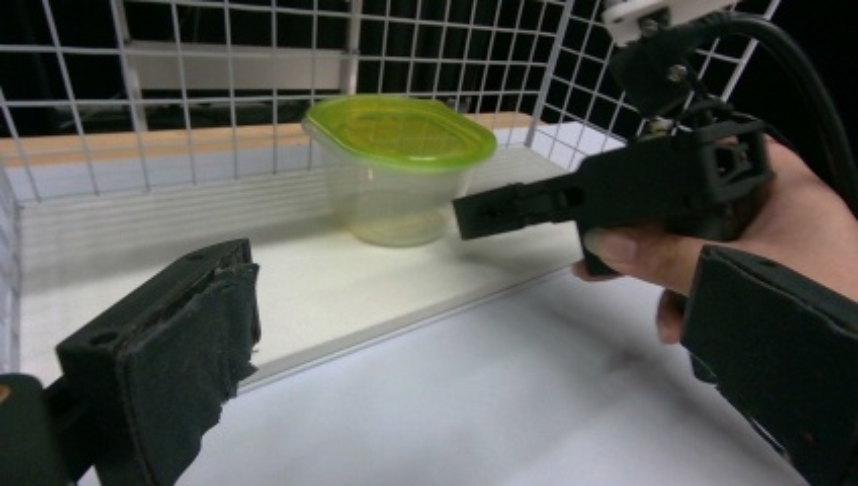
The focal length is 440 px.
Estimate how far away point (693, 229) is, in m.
0.176
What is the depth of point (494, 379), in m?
0.208
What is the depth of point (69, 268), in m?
0.195
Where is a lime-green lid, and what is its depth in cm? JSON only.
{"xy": [401, 132], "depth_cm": 28.7}
